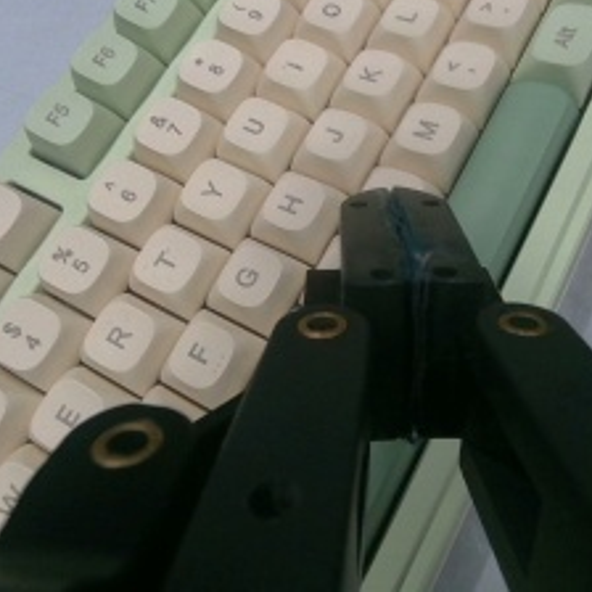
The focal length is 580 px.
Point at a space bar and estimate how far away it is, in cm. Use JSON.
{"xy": [524, 136], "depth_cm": 12.5}
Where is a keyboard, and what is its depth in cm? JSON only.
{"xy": [278, 83], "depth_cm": 13.9}
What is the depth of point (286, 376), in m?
0.068
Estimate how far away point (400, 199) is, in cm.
10.5
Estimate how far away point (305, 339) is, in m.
0.076
